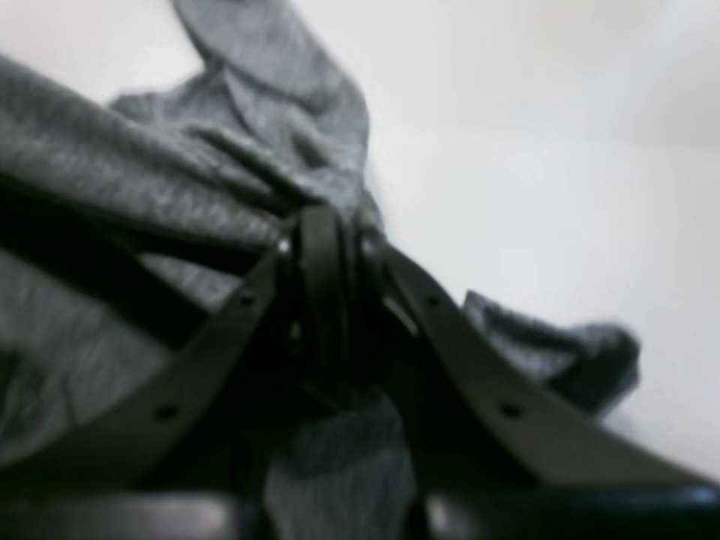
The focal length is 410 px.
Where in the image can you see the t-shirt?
(88, 166)

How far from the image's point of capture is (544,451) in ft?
0.164

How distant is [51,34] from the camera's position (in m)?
0.225

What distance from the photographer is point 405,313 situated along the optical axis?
8.5 cm

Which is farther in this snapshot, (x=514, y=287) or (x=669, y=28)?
(x=669, y=28)

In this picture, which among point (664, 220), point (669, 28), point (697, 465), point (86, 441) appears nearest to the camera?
point (86, 441)

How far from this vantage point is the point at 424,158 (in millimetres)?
231

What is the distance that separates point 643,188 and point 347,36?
0.202 meters

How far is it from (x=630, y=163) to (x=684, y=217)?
43 mm

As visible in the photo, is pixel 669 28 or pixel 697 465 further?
pixel 669 28

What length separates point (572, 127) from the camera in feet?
0.848

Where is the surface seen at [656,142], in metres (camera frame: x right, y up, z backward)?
(0.186, 0.080, -0.264)

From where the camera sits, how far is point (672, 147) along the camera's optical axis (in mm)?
265

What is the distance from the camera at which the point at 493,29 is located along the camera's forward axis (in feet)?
0.931

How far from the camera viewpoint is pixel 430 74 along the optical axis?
0.847ft

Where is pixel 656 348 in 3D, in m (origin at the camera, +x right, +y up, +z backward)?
(0.146, -0.039, -0.207)

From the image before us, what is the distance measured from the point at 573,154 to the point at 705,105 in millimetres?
121

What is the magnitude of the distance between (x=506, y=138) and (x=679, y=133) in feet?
0.402
